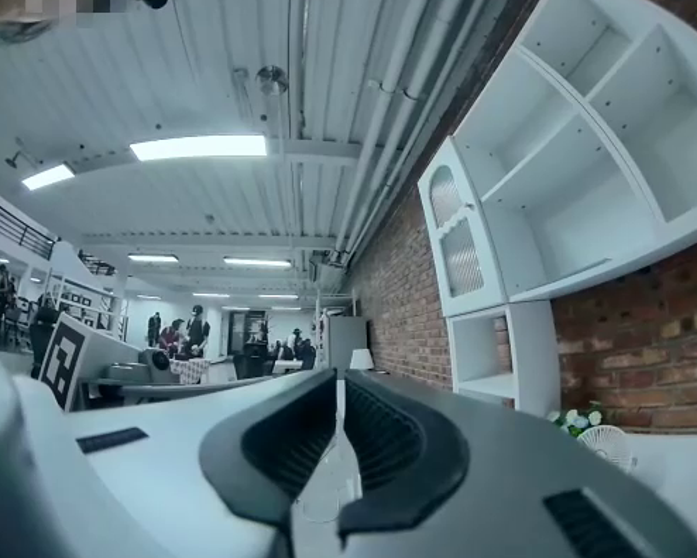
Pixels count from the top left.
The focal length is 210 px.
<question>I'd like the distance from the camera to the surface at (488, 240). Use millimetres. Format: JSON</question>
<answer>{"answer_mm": 567}</answer>
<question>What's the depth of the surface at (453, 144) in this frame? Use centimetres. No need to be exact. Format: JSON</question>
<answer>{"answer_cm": 69}</answer>
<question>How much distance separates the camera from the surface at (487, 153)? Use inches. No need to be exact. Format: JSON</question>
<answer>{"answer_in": 28}</answer>
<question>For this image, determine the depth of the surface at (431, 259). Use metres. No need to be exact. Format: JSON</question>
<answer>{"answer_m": 1.45}</answer>
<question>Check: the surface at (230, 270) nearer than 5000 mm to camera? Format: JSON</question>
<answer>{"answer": true}</answer>
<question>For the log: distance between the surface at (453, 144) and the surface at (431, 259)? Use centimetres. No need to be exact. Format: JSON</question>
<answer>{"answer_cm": 87}</answer>
